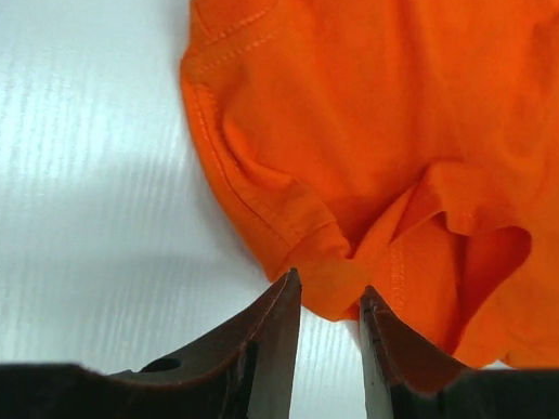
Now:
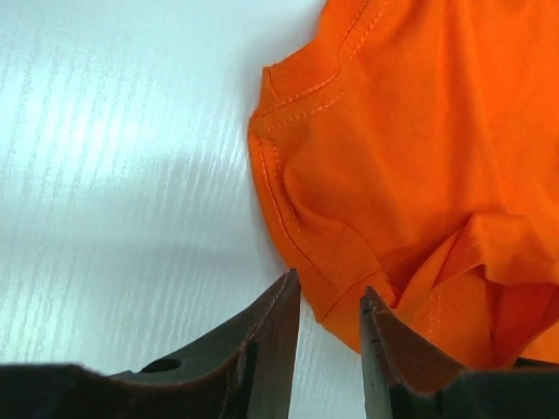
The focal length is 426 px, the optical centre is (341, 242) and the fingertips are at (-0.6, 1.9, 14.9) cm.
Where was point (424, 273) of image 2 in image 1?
[381, 225]
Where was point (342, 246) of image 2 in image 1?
[292, 198]
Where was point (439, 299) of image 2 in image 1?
[400, 253]
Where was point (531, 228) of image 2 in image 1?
[491, 176]
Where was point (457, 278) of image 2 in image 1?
[417, 230]
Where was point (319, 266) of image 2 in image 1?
[267, 220]
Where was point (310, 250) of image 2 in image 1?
[256, 204]
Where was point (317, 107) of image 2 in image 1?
[253, 42]
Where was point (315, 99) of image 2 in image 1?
[250, 33]
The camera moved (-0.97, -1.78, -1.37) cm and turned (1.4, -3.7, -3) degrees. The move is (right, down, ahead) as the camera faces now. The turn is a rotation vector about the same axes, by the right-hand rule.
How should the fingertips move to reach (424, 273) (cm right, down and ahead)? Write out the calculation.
Match in image 1: (381, 225)
Lens distortion: small
With the camera's turn undone = (381, 225) rotated by (-1.4, 3.7, 3) degrees = (409, 238)
Parallax in y = 238 - 273 = -35 px
Pixels from centre = 238 - 242 = -4 px
Depth = (focal length · move down - pixels from centre · move ahead) / parallax = (426 · (-1.78) - (-4) · (-1.37)) / (-35) = (-758.28 - 5.48) / (-35) = -763.76 / (-35) = 21.8 cm
Right of the camera = (x - centre x) · depth / focal length = (424 - 341) · 21.8 / 426 = 4.2 cm
Down from the camera = (y - centre y) · depth / focal length = (273 - 242) · 21.8 / 426 = 1.6 cm
Offset = (right, down, depth) - fingertips = (4.2, 1.6, 21.8) - (-0.6, 1.9, 14.9) = (4.8, -0.3, 6.9) cm
If I closed now, would that point be between the fingertips? no
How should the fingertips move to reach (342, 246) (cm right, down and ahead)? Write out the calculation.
Match in image 1: (292, 198)
Lens distortion: small
With the camera's turn undone = (292, 198) rotated by (-1.4, 3.7, 3) degrees = (322, 207)
Parallax in y = 207 - 246 = -39 px
Pixels from centre = 207 - 242 = -35 px
Depth = (focal length · move down - pixels from centre · move ahead) / parallax = (426 · (-1.78) - (-35) · (-1.37)) / (-39) = (-758.28 - 47.95) / (-39) = -806.23 / (-39) = 20.7 cm
Right of the camera = (x - centre x) · depth / focal length = (342 - 341) · 20.7 / 426 = 0.0 cm
Down from the camera = (y - centre y) · depth / focal length = (246 - 242) · 20.7 / 426 = 0.2 cm
Offset = (right, down, depth) - fingertips = (0.0, 0.2, 20.7) - (-0.6, 1.9, 14.9) = (0.6, -1.7, 5.8) cm
If I closed now, would that point be between the fingertips? no
